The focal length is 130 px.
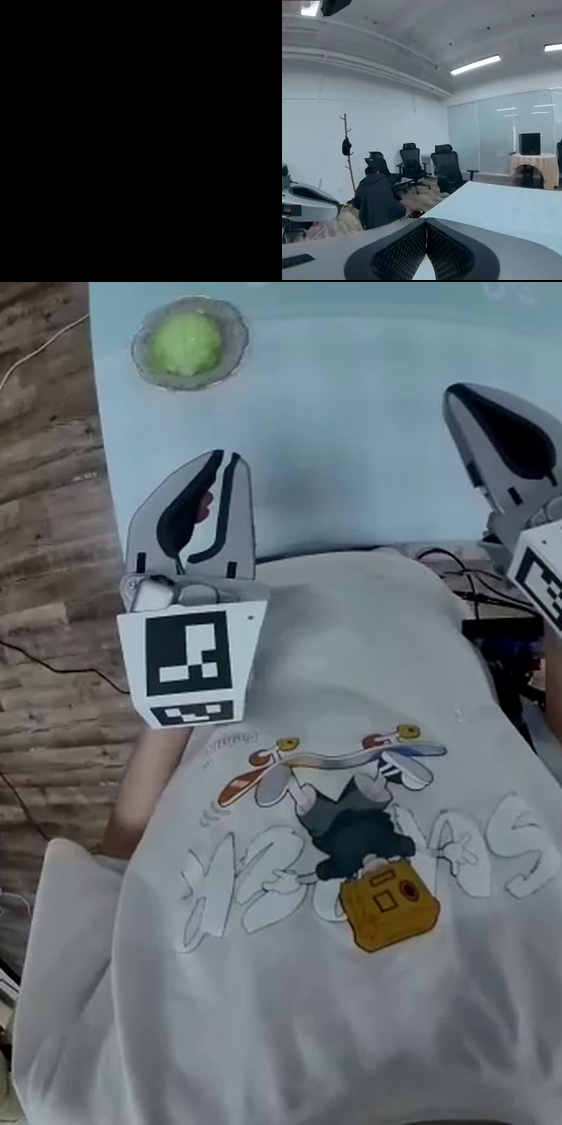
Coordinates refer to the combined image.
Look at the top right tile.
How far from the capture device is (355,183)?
239.8 centimetres

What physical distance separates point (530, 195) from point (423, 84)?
11.060 ft

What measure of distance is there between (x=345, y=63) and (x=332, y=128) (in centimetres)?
123.9

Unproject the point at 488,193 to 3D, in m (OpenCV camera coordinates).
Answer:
(0.476, 0.381, 0.789)

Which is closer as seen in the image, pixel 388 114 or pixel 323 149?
pixel 323 149

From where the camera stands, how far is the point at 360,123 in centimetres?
259.1

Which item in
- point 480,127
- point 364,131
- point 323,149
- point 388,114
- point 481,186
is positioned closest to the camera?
point 481,186

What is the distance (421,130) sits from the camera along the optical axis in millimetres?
3737

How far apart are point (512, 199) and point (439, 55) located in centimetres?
384.8

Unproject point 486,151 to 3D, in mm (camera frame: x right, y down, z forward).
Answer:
(1983, 336, 3597)

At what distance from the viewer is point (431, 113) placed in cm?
408.7

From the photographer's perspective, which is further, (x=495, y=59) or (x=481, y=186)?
(x=495, y=59)

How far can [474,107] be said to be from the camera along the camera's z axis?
3835 millimetres

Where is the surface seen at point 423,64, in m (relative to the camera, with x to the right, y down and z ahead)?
(0.024, -2.048, 3.224)

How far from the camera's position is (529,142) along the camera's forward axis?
7.303 feet

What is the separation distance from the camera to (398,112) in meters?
3.270

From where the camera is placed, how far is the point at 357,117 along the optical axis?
100.91 inches

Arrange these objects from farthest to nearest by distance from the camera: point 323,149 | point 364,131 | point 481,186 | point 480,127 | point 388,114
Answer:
point 480,127
point 388,114
point 364,131
point 323,149
point 481,186

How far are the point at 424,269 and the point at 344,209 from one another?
2.457 meters

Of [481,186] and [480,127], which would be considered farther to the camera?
[480,127]

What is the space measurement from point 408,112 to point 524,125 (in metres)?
3.251

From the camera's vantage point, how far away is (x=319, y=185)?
1.918 m

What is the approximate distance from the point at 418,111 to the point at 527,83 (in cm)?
323.4
